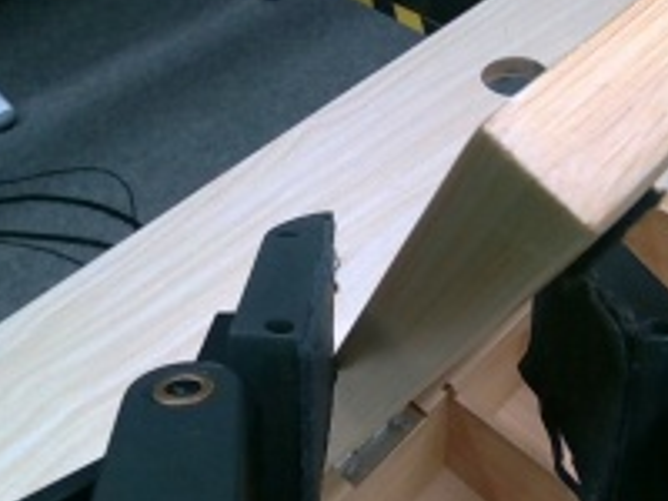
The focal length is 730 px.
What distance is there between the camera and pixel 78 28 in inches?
75.42

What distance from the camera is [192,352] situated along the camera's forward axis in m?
0.399

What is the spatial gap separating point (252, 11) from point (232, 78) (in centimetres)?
29.6

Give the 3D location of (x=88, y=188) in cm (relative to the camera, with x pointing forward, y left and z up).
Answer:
(147.3, 48.7, 12.4)

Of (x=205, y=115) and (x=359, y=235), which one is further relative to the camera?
(x=205, y=115)

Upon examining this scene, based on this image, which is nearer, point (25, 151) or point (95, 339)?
point (95, 339)

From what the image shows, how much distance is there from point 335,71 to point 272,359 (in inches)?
64.66

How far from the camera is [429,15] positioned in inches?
68.48

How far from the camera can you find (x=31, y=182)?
59.38 inches

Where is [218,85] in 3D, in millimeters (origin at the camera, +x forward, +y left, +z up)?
(1674, 261, 379)

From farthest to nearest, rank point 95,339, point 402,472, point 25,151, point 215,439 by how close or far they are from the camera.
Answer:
point 25,151, point 95,339, point 402,472, point 215,439

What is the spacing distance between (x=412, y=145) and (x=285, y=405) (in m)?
0.428

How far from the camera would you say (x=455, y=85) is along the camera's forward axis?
1.753 ft

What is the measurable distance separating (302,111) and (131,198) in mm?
404

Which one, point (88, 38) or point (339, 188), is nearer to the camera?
point (339, 188)

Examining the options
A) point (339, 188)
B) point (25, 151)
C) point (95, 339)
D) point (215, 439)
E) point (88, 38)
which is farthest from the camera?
point (88, 38)

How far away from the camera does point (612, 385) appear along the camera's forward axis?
0.078 m

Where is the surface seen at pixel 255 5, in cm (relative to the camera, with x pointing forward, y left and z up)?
(190.9, 20.3, 64.5)

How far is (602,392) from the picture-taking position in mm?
81

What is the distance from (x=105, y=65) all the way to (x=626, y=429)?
6.099 feet

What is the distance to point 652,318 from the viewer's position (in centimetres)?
7.7

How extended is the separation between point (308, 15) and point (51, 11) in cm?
71.1

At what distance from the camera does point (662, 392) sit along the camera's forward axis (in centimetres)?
7.5
